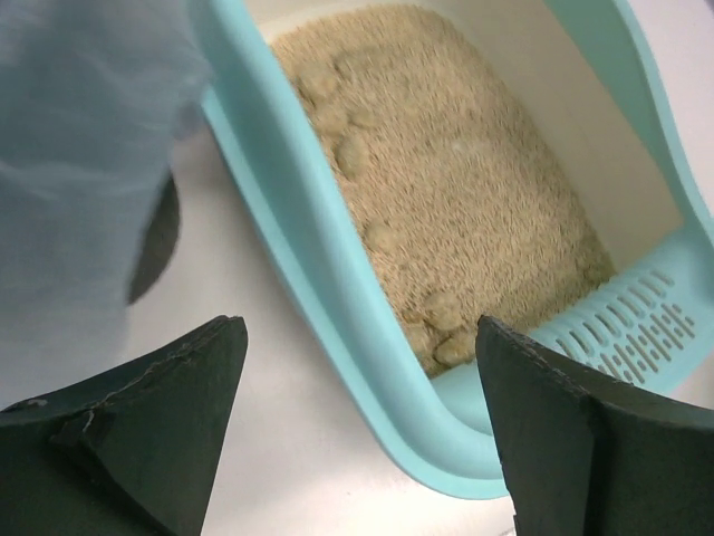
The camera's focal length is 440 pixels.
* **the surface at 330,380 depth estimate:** 36 cm
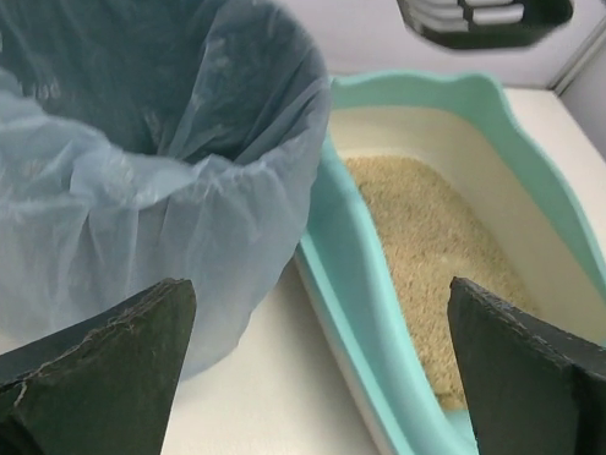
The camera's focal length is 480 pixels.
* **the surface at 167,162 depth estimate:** 25 cm
